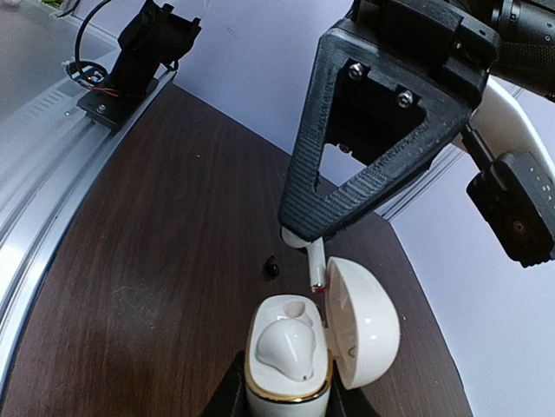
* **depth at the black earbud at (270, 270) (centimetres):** 33.7
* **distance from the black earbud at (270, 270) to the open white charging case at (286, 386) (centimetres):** 27.4
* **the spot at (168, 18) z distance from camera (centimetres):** 28.8
